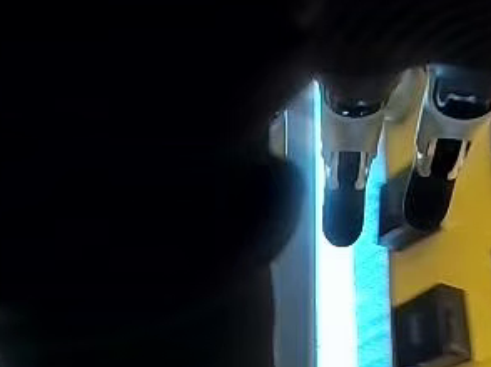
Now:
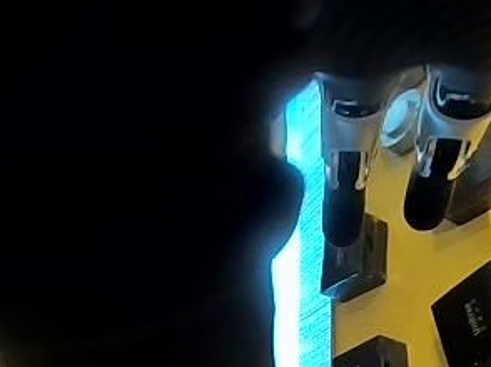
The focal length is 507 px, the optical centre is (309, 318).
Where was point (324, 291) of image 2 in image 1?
[381, 238]
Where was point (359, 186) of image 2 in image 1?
on the gripper
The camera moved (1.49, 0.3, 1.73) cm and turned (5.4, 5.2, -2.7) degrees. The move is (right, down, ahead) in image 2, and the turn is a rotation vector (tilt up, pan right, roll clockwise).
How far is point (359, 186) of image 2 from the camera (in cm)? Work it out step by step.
Match in image 1: it moves with the camera, so can't triangulate
Depth ≈ 17.3 cm
